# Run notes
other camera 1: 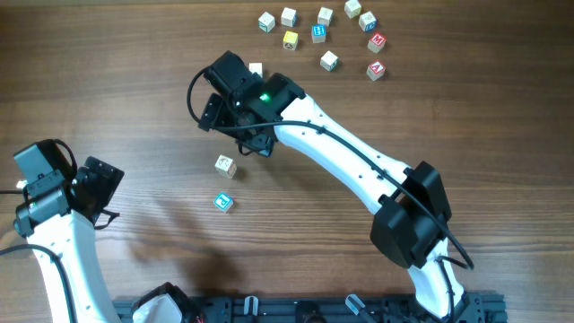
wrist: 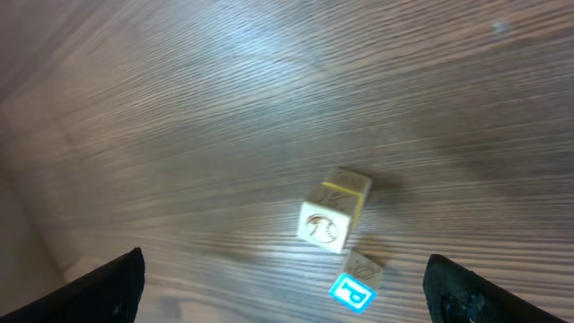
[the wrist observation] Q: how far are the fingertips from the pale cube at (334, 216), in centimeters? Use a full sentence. The straight-line distance between the gripper tips and the pale cube at (334, 216) is 8.5 cm.
